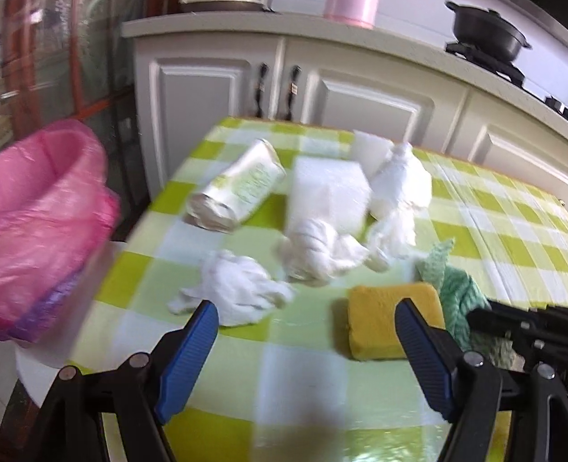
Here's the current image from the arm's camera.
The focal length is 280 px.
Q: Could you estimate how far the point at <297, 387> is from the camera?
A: 159 millimeters
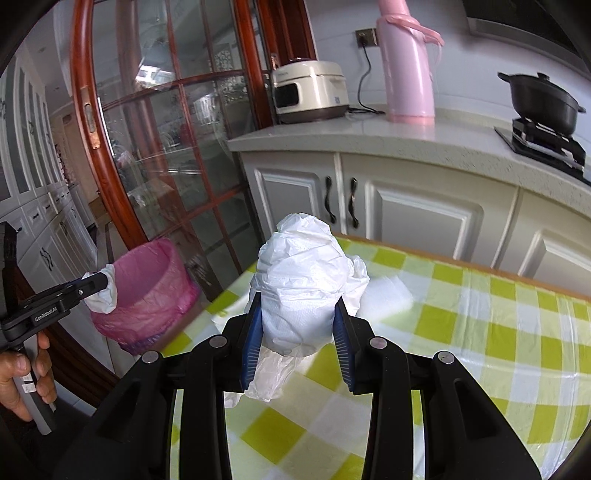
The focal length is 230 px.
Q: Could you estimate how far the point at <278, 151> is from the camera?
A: 573 millimeters
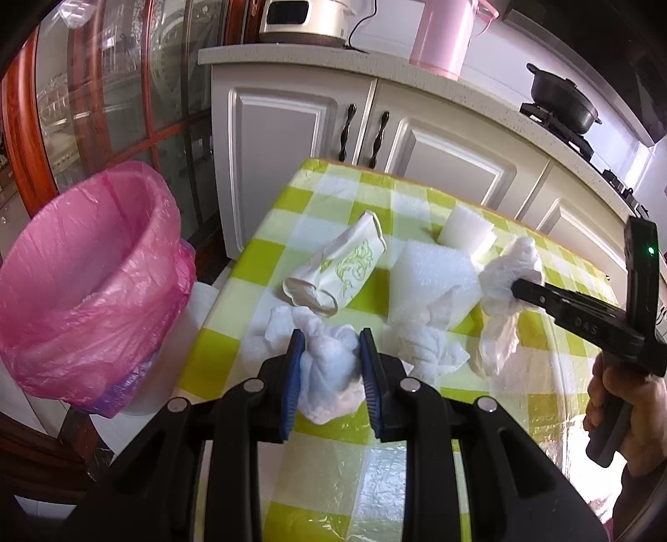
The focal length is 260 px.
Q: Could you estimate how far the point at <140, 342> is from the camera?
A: 148 millimeters
